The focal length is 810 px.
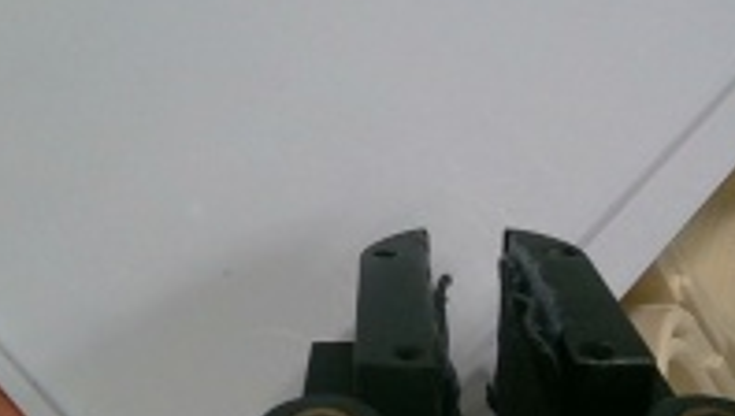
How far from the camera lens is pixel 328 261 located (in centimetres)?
12.7

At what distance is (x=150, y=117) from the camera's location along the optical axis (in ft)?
0.426

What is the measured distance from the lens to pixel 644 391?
0.237 ft

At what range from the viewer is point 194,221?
0.405 feet

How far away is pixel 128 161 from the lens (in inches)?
4.92

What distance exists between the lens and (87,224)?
0.387 feet

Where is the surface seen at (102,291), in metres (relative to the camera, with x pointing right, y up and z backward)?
(-0.037, -0.012, -0.114)

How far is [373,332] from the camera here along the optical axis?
3.22 inches

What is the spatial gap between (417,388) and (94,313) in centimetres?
5.6

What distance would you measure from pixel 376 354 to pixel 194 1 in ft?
0.283

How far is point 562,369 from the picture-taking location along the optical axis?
7.5cm

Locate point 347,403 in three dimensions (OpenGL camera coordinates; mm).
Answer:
(-2, -18, -74)

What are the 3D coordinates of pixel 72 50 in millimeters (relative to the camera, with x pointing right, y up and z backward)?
(-47, 25, -131)

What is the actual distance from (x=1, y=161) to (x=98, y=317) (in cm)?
2.8

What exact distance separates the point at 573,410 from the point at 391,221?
63 millimetres

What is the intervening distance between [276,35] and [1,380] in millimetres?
73

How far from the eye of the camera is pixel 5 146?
0.120 m
